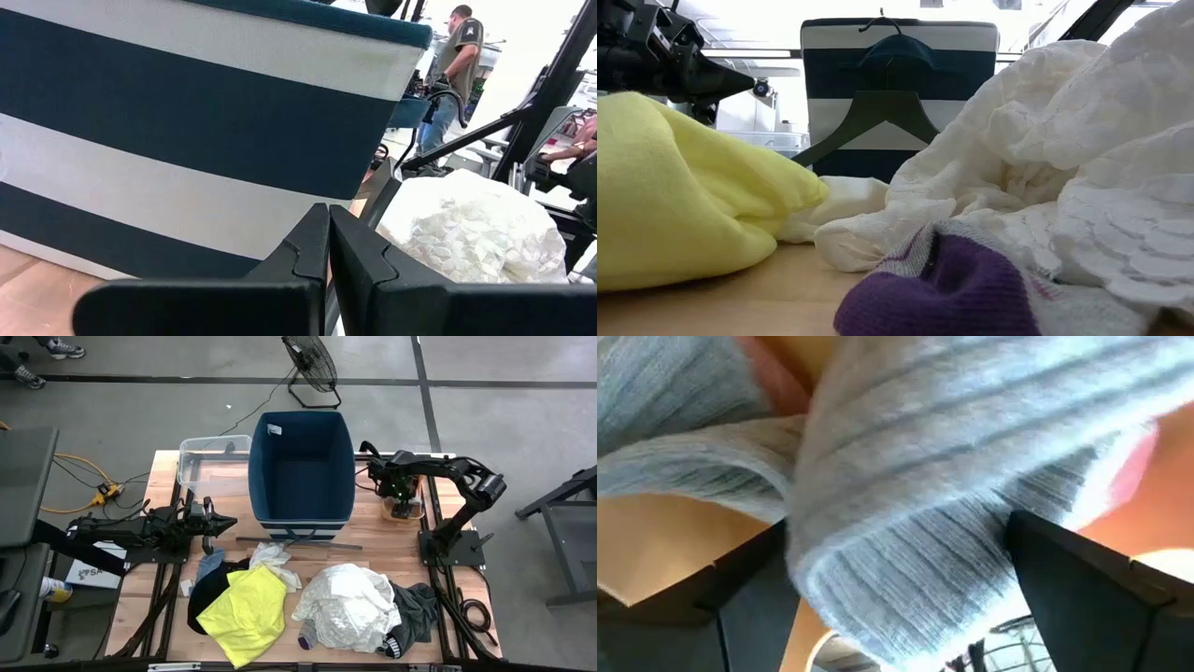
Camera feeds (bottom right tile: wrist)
Query: If the end effector should aim straight at the grey ribbed sock at pixel 967,422, what in-plane move is needed?
Result: Translate 0.3 inches to the right and 1.4 inches up.
Query: Tell me how far into the scene the grey ribbed sock at pixel 967,422 sits, measured from the camera.
Result: I'd estimate 3.1 inches.
